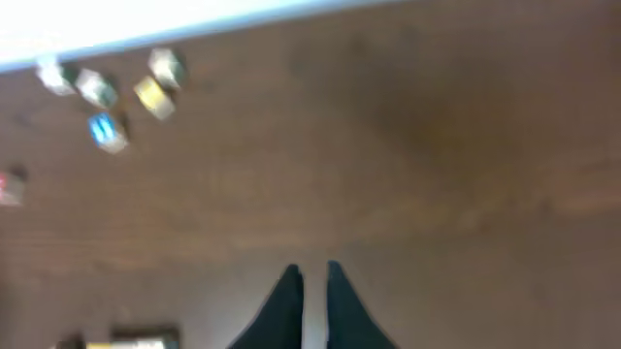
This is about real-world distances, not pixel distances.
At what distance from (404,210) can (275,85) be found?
24.4cm

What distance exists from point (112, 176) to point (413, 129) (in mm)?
419

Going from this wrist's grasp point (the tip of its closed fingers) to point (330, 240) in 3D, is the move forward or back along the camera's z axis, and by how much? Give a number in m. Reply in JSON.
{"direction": "forward", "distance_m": 0.288}

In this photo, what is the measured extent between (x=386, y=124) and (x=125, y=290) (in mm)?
397

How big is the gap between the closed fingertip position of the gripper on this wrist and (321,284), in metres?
0.293

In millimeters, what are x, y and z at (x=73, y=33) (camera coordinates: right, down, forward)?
(-353, -211, 470)

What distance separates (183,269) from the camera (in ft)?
1.298

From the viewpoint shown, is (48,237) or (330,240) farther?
(48,237)

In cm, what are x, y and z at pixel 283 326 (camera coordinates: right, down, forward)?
(-0.5, 2.9, 6.0)

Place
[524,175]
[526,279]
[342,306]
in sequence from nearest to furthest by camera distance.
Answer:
1. [342,306]
2. [526,279]
3. [524,175]

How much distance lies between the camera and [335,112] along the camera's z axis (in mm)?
425

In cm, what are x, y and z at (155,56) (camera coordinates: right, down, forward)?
(-23.6, -18.1, 48.6)

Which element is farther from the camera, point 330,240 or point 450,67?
point 450,67

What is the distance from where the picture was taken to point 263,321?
61 mm

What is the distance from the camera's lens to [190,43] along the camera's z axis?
0.485 m

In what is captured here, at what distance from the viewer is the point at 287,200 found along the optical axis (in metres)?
0.402

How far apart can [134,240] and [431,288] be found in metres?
0.376

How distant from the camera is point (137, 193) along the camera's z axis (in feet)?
1.411

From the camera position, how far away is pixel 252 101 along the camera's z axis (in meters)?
0.445

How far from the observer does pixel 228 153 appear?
42.9 cm

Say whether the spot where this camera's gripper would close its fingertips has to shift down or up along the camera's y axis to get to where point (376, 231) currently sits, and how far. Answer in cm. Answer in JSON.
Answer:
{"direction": "down", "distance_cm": 3.5}

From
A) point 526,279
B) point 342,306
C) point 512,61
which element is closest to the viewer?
point 342,306

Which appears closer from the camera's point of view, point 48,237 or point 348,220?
point 348,220

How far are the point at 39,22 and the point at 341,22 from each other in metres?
0.432

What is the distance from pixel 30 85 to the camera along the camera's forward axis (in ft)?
1.646

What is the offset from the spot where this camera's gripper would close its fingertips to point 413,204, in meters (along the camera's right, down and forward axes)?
(0.129, 0.003, 0.287)

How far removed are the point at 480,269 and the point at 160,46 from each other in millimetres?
543
